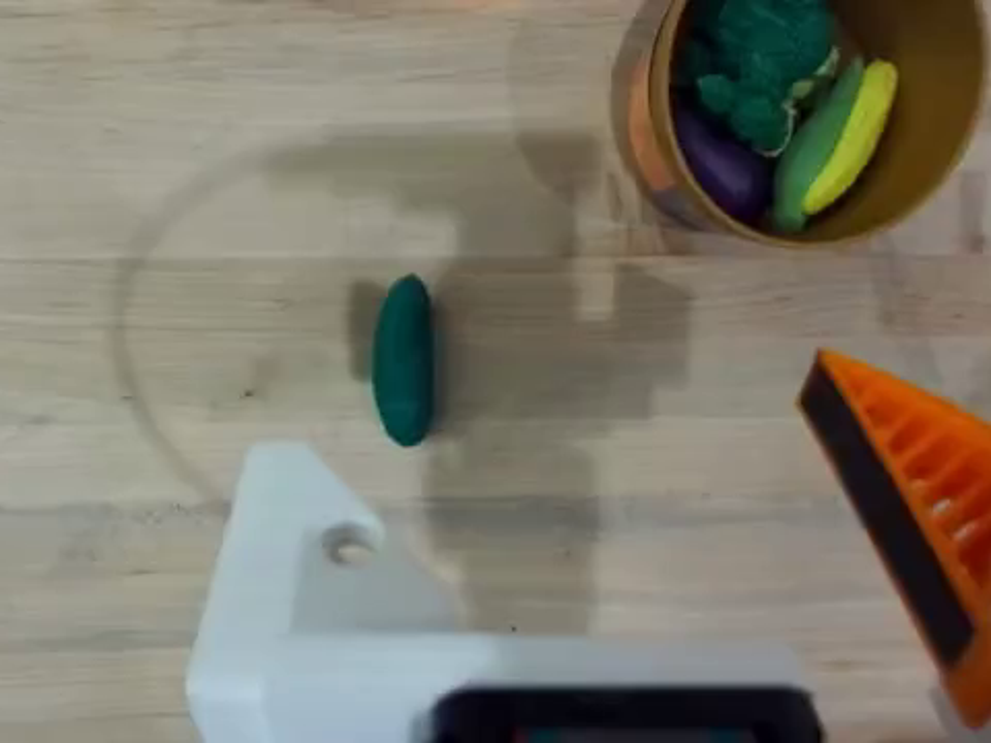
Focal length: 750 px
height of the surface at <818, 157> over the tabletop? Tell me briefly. It's 6.7 cm up.
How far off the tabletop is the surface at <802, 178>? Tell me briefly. Its height is 6.7 cm.
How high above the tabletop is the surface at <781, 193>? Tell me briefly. Its height is 6.4 cm.
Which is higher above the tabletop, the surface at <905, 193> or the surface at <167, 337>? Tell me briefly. It's the surface at <905, 193>.
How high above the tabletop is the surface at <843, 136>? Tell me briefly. Its height is 6.9 cm.
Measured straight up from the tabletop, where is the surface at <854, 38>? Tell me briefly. Its height is 6.3 cm.
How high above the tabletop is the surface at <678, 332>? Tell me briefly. It's 0.0 cm up.
